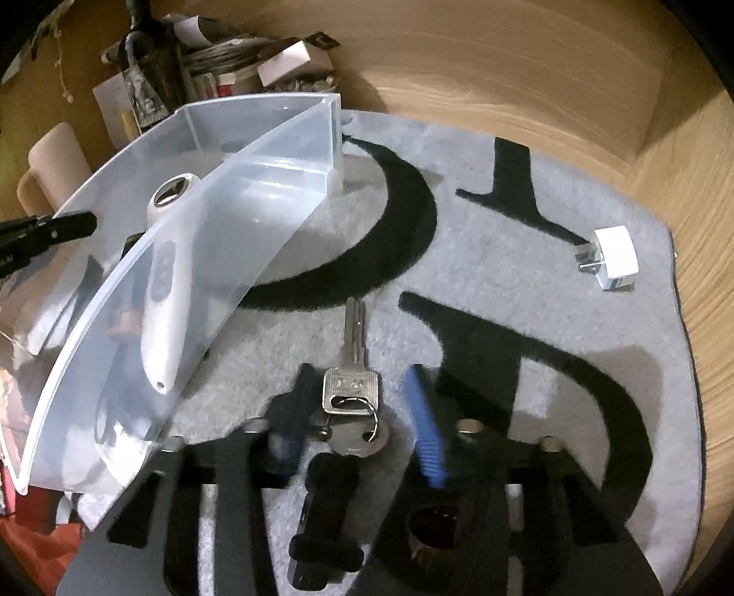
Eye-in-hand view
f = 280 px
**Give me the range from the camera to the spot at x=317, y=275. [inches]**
I'd say 6 inches.

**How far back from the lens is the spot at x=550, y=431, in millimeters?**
104 millimeters, roughly.

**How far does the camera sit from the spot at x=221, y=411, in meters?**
It's 0.12 meters away.

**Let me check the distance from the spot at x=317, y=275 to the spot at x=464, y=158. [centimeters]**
Estimated: 19 centimeters.

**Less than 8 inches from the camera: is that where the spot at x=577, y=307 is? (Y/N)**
Y

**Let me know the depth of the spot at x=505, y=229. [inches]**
The camera is 7 inches from the spot at x=505, y=229.

